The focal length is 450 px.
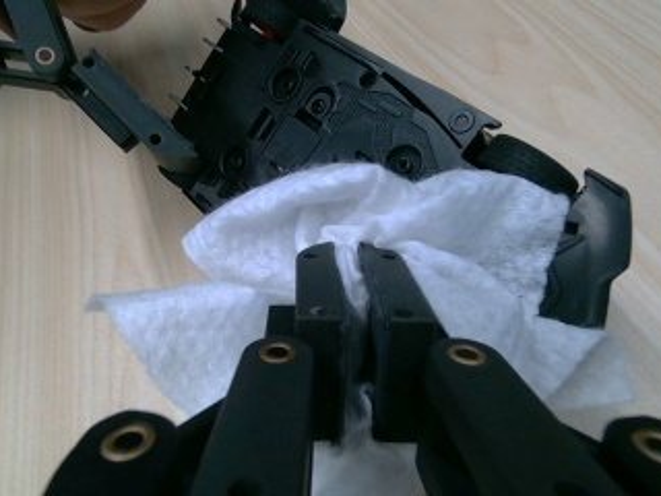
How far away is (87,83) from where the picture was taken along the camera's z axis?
11.9 cm

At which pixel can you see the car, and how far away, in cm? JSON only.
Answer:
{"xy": [350, 106], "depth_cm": 12.8}

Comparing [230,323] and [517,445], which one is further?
[230,323]

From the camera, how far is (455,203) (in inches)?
3.62

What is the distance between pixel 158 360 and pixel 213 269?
0.076ft

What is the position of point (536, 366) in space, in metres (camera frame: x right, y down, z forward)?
(0.040, 0.023, 0.091)

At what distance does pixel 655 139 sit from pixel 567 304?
4.14 inches

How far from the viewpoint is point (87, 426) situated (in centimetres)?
13.2

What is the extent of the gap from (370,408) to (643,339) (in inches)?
3.45

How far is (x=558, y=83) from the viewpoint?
18.0 centimetres

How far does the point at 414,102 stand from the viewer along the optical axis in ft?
0.332

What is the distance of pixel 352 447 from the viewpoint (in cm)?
8.1

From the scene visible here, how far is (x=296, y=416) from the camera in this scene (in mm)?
55

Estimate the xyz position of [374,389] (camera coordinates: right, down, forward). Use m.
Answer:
(0.007, 0.024, 0.076)

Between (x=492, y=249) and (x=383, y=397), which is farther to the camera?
(x=492, y=249)

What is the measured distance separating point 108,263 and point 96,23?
10.6 centimetres

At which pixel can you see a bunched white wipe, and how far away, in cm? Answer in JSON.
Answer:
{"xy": [443, 230], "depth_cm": 9.5}

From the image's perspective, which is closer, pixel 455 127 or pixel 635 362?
pixel 455 127

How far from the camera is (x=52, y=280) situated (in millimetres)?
164
